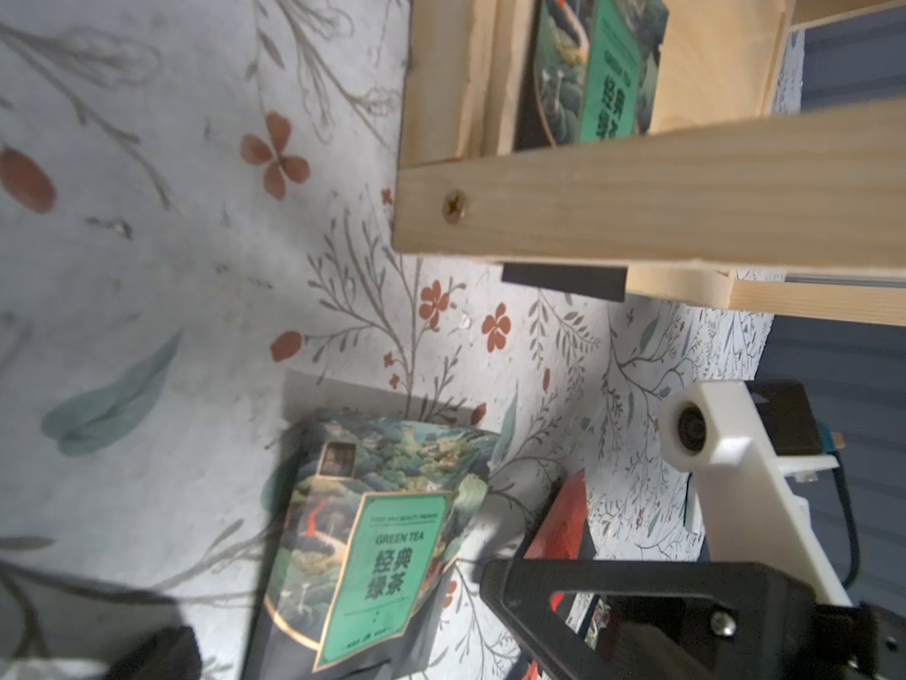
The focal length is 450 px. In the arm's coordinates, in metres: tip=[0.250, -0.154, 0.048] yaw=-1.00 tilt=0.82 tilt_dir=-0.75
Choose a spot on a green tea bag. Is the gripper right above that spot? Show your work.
Green tea bag: pixel (371, 550)
Spot straight below the gripper: (321, 585)
Error right in the picture ≈ 0.015 m
Error up in the picture ≈ 0.003 m
Picture right, in the arm's axes = (cos(yaw), sin(yaw)) = (cos(-1.00), sin(-1.00)) = (0.540, -0.841)
Picture up, in the arm's axes = (-sin(yaw), cos(yaw)) = (0.841, 0.540)
Move = error right × picture right + error up × picture up = 0.015 × (0.540, -0.841) + 0.003 × (0.841, 0.540) = (0.011, -0.011) m
Target = tip + move = (0.250, -0.154) + (0.011, -0.011) = (0.261, -0.165) m
Length of the move = √(0.011² + (-0.011)²) = 0.016 m
Lined up (within 0.02 m)? 0.016 < 0.02, so yes
